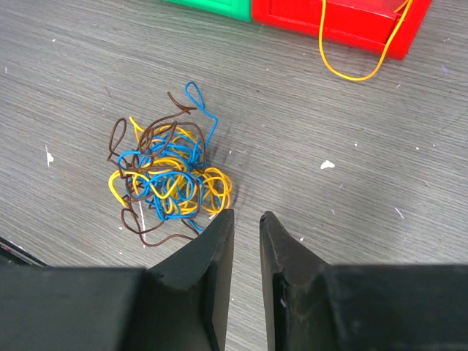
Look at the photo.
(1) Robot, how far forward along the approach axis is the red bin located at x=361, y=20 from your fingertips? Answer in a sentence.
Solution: Depth-wise, along the approach, the red bin lies in front of the fingers by 0.139 m.
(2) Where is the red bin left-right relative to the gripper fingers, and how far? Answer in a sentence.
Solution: Measured sideways from the fingers, the position of the red bin is 0.079 m to the right.
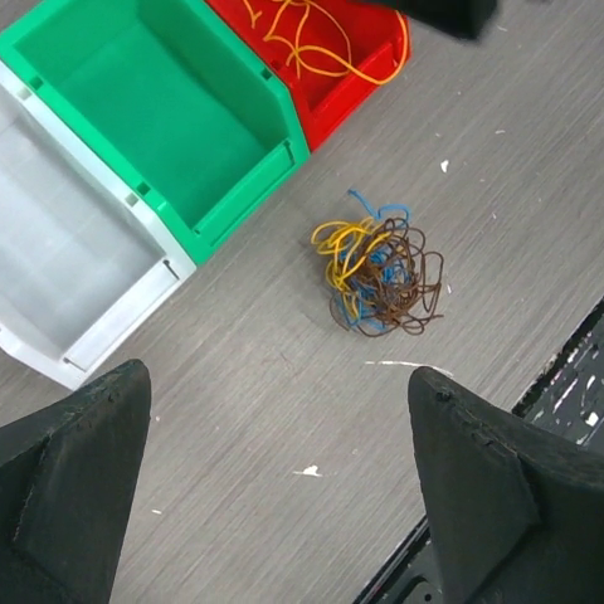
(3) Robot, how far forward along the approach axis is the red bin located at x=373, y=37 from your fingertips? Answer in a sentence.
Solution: Depth-wise, along the approach, the red bin located at x=373, y=37 lies in front of the fingers by 0.360 m.
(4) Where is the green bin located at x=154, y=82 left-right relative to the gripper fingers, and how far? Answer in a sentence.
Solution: Measured sideways from the fingers, the position of the green bin located at x=154, y=82 is 0.098 m to the left.
